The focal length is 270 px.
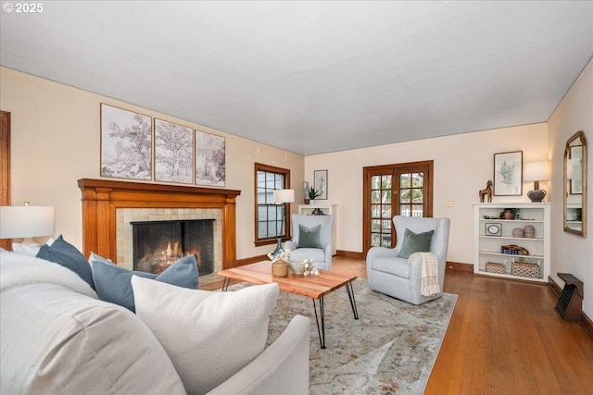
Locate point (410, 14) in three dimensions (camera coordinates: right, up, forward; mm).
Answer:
(772, 1238, 1826)

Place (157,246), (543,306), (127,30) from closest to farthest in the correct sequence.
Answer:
(127,30) < (543,306) < (157,246)

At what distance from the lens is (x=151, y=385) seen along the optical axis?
565 millimetres

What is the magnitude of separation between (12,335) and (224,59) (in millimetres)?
2381

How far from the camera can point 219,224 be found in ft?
15.0

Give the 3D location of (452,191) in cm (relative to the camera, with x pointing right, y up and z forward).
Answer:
(282, 12, 488)

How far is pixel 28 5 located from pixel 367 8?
7.27 feet

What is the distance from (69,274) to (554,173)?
17.1 ft

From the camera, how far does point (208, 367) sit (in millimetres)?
768

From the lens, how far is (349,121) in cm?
411

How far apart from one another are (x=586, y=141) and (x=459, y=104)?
4.17ft

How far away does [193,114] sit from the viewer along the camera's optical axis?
3.81 meters

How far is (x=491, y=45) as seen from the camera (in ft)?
7.14

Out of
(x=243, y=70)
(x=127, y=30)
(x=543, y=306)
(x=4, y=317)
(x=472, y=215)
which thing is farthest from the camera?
(x=472, y=215)

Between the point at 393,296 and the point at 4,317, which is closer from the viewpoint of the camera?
the point at 4,317

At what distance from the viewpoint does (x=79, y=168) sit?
303cm

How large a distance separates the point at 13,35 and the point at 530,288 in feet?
20.3

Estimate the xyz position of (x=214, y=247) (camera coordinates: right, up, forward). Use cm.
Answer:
(-136, -83, 448)

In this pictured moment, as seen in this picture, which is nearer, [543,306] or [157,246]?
[543,306]

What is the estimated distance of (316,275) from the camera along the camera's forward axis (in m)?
2.73

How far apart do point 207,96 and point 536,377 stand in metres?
3.85

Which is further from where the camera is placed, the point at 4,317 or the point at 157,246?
the point at 157,246

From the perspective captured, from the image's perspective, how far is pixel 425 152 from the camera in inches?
203
